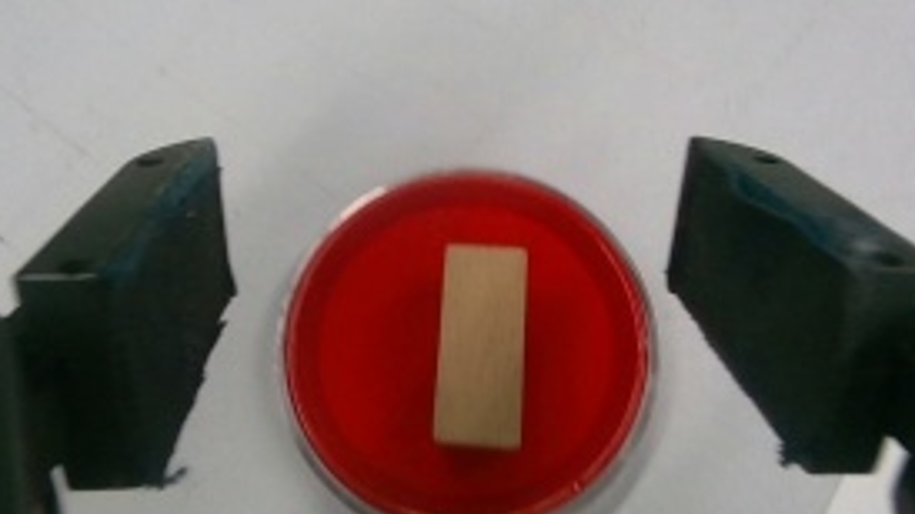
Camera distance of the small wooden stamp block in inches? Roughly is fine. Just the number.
5
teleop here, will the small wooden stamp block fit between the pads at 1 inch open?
Yep
